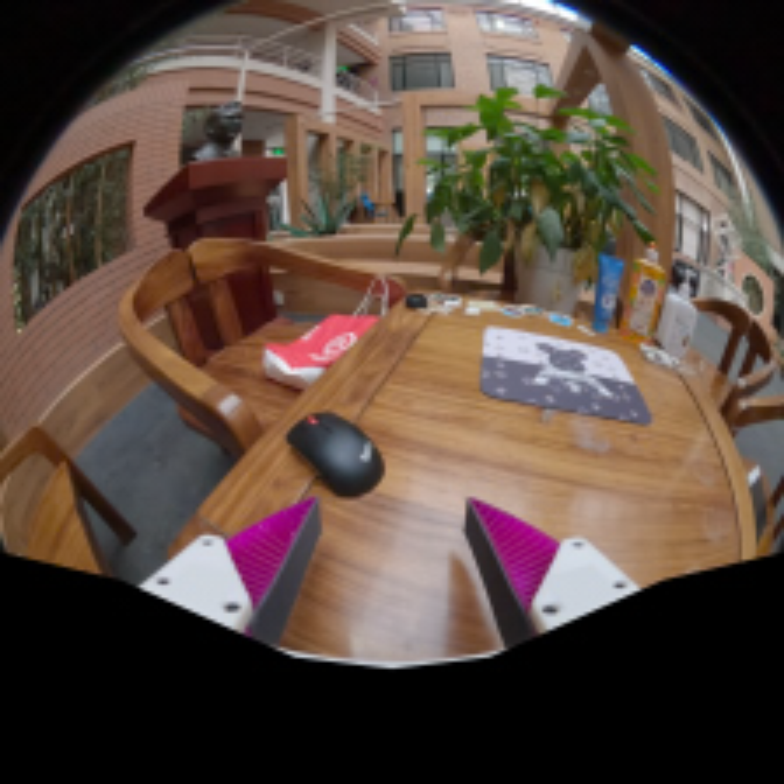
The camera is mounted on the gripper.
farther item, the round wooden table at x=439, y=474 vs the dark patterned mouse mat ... The dark patterned mouse mat.
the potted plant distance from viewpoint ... 72.6cm.
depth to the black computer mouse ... 24.9cm.
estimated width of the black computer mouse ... 5.1cm.
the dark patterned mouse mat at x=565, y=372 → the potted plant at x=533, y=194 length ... 70.4cm.
